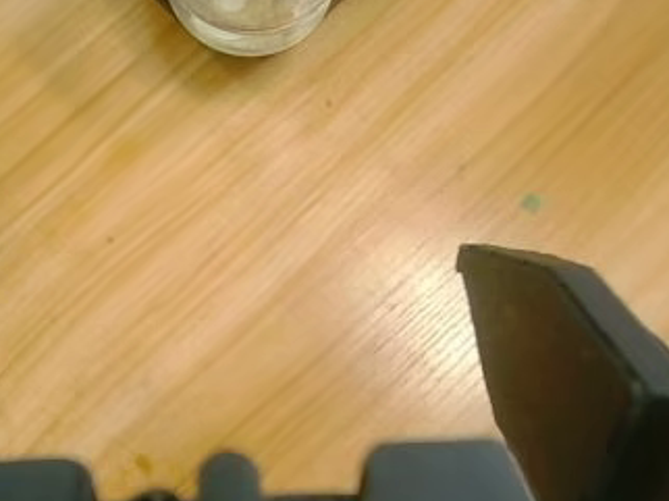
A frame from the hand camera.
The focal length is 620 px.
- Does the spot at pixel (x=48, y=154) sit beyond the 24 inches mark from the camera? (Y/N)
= N
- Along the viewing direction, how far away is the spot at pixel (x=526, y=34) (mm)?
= 297
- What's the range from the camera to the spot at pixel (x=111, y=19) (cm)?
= 26.3
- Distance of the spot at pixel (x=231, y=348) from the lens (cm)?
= 23.8
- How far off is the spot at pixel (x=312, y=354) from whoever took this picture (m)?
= 0.244
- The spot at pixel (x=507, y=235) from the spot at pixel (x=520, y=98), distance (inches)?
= 2.4
